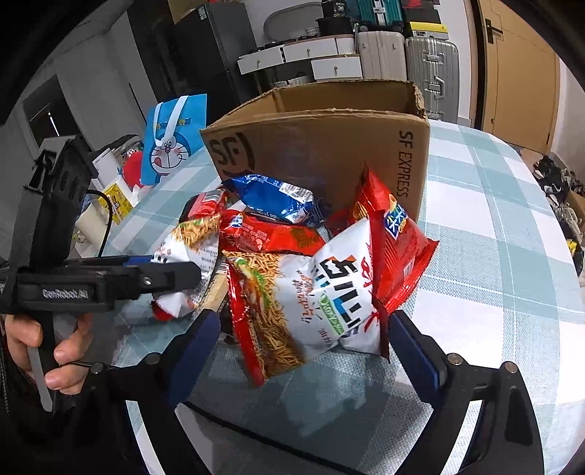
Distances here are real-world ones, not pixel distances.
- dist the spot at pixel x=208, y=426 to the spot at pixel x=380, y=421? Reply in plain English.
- Around 12.4 cm.
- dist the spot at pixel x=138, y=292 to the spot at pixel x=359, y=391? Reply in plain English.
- Around 16.2 cm.
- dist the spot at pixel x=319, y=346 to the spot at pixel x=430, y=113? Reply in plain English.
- Around 183.2 cm.
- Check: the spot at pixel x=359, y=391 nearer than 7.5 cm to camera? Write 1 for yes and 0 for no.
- 0
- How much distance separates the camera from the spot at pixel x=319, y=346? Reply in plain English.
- It's 12.3 cm away.
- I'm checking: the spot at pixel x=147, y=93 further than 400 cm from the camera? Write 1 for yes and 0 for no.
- 0
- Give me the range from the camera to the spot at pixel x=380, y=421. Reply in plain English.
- Approximately 10.8 cm.
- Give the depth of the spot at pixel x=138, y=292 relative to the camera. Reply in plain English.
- 11.9 cm or so.
